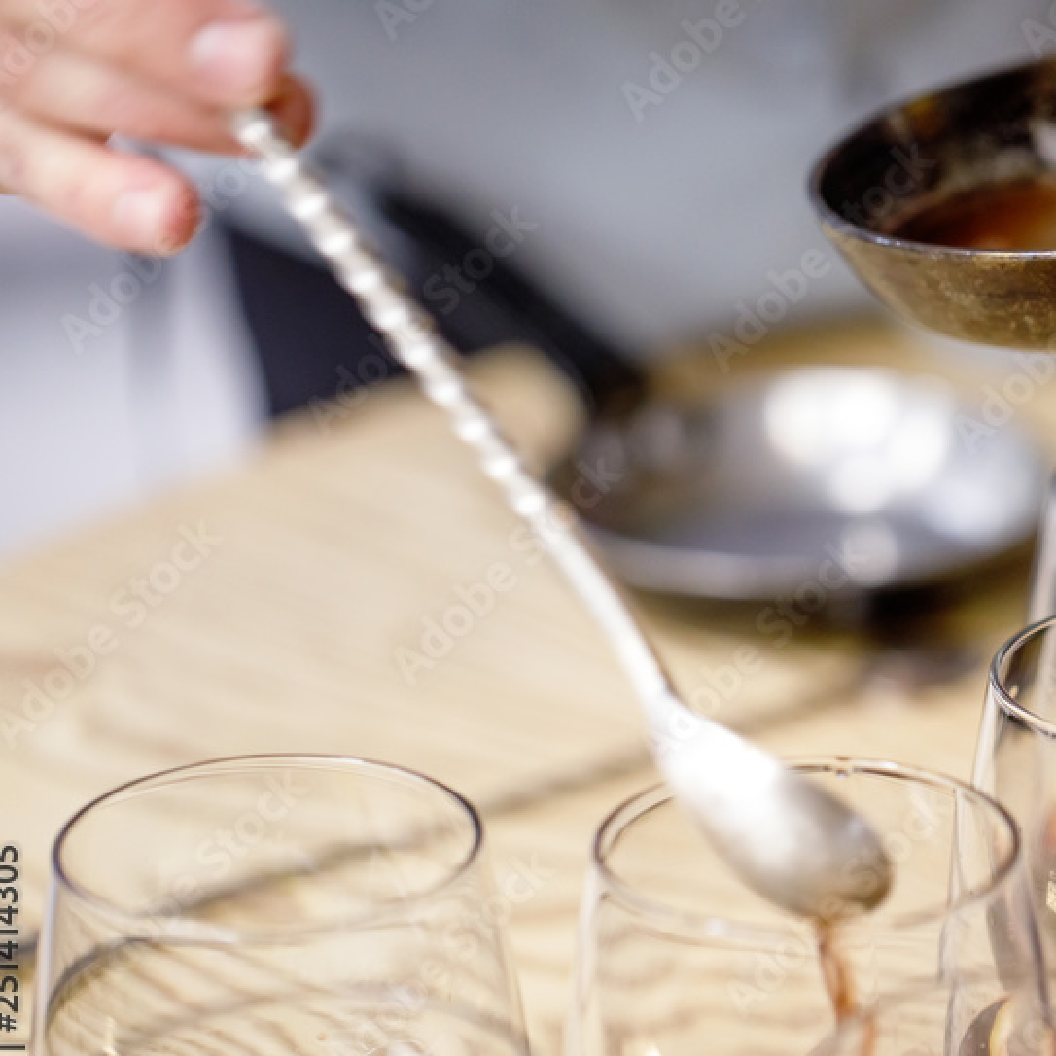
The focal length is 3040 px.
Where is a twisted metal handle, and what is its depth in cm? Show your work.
Position in the image: (448, 389)
Edges: (249, 109), (669, 693)
Size in the image = sqrt((669 - 249)**2 + (693 - 109)**2) = 719 px
Physical size ~ 13.4 cm
Distance = focal length * physical size / size in the image = 3040 * 13.4 / 719 = 56.7 cm
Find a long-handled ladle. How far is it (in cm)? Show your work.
Position in the image: (683, 739)
Edges: (240, 115), (846, 915)
Size in the image = sqrt((846 - 240)**2 + (915 - 115)**2) = 1004 px
Physical size ~ 17.2 cm
Distance = focal length * physical size / size in the image = 3040 * 17.2 / 1004 = 52.1 cm
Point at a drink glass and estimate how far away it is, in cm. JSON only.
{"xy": [757, 981], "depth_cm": 45.3}
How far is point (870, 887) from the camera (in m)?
0.481
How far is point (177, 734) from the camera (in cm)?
71.6
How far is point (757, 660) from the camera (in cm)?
75.3
